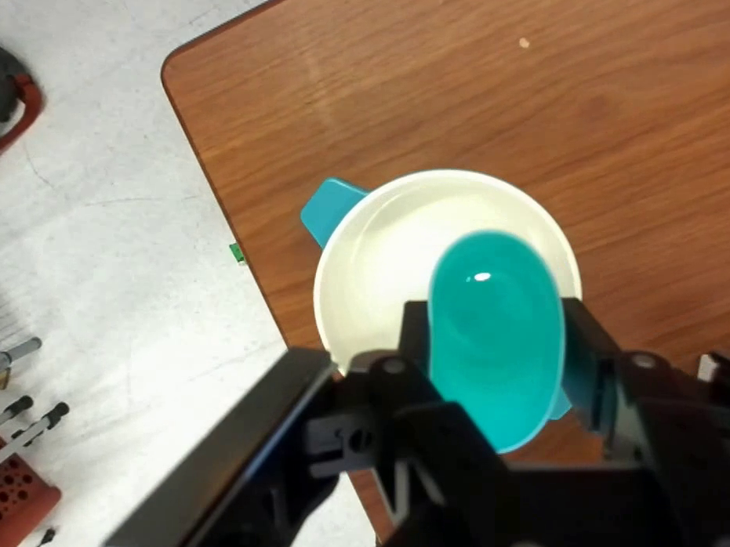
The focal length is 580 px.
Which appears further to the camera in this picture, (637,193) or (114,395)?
(114,395)

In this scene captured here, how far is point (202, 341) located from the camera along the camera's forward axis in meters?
1.126

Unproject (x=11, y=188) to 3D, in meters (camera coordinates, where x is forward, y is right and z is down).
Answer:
(1.119, -0.661, -0.160)

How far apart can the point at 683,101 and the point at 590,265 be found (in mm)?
94

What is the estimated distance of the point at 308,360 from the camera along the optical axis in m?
0.124

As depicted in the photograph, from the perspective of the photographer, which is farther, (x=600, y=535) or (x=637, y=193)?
(x=637, y=193)

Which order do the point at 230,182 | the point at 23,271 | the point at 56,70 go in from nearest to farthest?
1. the point at 230,182
2. the point at 56,70
3. the point at 23,271

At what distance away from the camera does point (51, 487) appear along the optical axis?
1.252 metres

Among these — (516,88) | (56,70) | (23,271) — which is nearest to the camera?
(516,88)

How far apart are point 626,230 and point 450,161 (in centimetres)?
10.1

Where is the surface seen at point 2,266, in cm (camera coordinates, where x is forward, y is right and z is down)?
(115.8, -70.1, -1.4)

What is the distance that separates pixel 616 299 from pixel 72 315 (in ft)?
3.635

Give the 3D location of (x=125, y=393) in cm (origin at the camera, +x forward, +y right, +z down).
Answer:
(117.8, -47.8, 24.0)

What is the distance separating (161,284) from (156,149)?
0.250 m

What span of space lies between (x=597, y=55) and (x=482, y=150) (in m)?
0.073

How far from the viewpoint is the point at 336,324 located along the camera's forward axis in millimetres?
291

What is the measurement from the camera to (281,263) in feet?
1.098

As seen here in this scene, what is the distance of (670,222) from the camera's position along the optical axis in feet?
0.972

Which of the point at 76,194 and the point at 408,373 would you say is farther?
the point at 76,194

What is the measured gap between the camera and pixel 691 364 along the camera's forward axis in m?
0.311

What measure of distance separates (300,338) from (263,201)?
0.083 metres

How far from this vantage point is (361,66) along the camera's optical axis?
0.999 ft

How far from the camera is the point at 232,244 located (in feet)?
3.525
